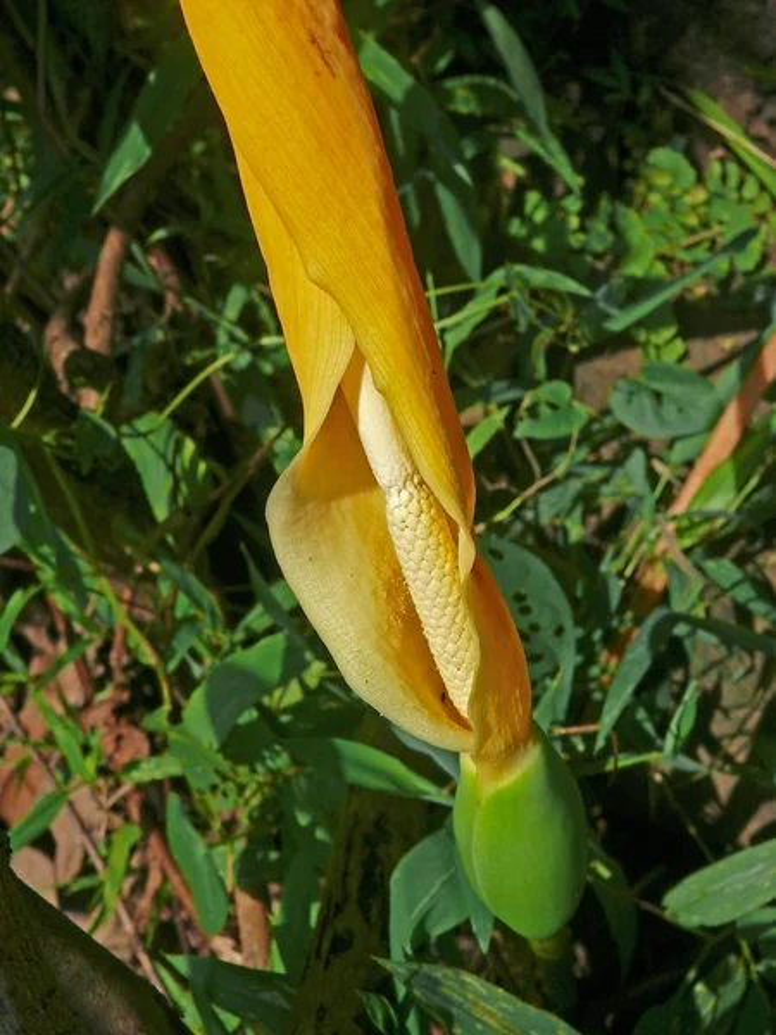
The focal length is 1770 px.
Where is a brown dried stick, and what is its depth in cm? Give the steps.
Pixel: (106, 292)
Edges: (95, 351), (118, 226)
Size in the image = √((118 - 95)² + (351 - 226)²) = 127 px
Real size ≈ 4.3 cm
Depth = focal length · real size / size in the image = 1770 · 4.3 / 127 = 59.9 cm
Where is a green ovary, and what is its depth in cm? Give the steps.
Pixel: (525, 839)
Edges: (533, 727), (537, 937)
Size in the image = √((537 - 533)² + (937 - 727)²) = 210 px
Real size ≈ 5.0 cm
Depth = focal length · real size / size in the image = 1770 · 5.0 / 210 = 42.1 cm
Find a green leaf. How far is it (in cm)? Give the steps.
Pixel: (438, 150)
Edges: (364, 33), (480, 275)
Size in the image = √((480 - 364)² + (275 - 33)²) = 268 px
Real size ≈ 8.2 cm
Depth = focal length · real size / size in the image = 1770 · 8.2 / 268 = 54.2 cm
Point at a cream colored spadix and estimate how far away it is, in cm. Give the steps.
Pixel: (419, 544)
Edges: (364, 364), (464, 716)
Size in the image = √((464 - 364)² + (716 - 364)²) = 366 px
Real size ≈ 8.4 cm
Depth = focal length · real size / size in the image = 1770 · 8.4 / 366 = 40.6 cm
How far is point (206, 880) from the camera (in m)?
0.541
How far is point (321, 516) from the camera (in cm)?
41.1
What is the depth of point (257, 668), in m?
0.542
